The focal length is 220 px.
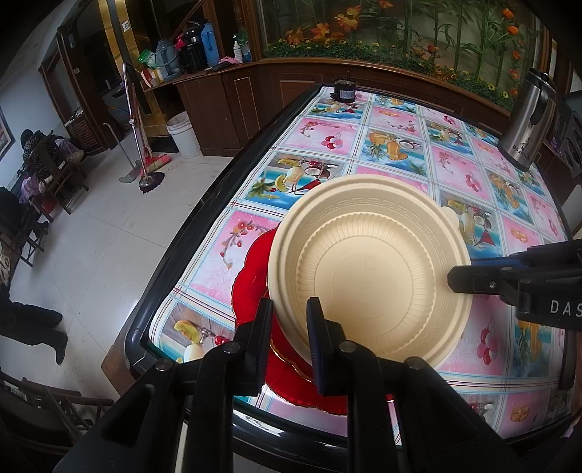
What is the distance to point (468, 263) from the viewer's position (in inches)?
5.04

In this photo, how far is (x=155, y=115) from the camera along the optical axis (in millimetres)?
1556

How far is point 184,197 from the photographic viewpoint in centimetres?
147.7

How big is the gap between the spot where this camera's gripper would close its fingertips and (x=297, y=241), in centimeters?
4.4

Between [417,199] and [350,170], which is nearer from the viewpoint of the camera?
[417,199]

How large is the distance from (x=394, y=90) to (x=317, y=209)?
1.322 m

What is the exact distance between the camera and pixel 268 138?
41.8cm

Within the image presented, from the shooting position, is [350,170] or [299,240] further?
[350,170]

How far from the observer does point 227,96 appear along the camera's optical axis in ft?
3.935

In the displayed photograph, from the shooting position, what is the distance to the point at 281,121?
456 mm

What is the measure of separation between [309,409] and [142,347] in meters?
0.204

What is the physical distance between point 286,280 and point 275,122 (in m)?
0.443

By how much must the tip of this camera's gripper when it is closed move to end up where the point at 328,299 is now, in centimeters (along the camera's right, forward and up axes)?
(2.9, 3.1, -0.6)

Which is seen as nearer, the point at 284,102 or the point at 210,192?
the point at 210,192

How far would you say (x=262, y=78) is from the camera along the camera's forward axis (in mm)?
1163

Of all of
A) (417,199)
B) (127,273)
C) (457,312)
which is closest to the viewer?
(457,312)

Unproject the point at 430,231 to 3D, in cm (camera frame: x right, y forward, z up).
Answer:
(11.0, 15.1, 1.1)

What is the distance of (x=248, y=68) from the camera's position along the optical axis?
3.568 feet

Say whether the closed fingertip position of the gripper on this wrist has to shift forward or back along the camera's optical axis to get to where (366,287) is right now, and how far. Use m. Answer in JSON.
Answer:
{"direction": "forward", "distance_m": 0.032}

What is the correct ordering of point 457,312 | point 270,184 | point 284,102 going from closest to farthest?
1. point 457,312
2. point 270,184
3. point 284,102

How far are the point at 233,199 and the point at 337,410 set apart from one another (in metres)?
0.305

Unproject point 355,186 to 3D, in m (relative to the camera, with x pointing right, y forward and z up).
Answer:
(0.049, 0.158, 0.044)

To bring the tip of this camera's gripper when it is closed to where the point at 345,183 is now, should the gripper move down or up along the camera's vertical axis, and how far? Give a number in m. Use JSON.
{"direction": "up", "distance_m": 0.081}

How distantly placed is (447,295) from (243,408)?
0.210m

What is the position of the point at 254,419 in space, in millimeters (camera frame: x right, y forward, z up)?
(-35, 169, -171)

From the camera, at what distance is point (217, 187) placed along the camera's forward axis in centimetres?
34.9

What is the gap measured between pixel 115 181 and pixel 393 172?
8.605 ft
